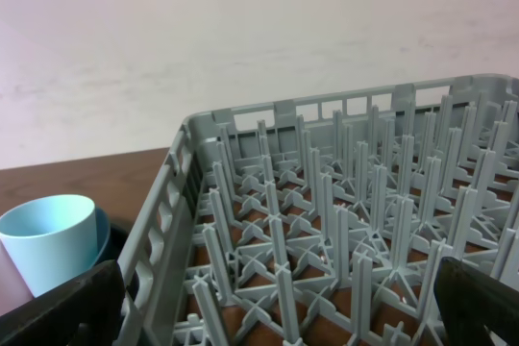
The large grey plastic dishwasher rack @ (402, 176), as compared with the light blue cup, is found further to the right in the image.
Vertical direction in the photo, the light blue cup to the large grey plastic dishwasher rack @ (402, 176): up.
